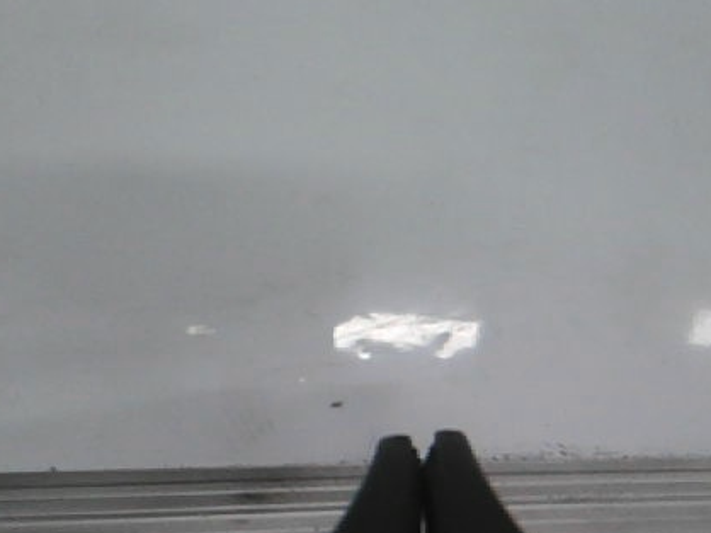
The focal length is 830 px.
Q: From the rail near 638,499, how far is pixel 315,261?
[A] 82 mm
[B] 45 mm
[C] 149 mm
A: [A] 82 mm
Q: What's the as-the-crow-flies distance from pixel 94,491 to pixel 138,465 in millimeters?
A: 9 mm
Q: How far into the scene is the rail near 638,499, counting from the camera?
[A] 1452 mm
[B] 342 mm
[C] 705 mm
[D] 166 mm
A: [D] 166 mm
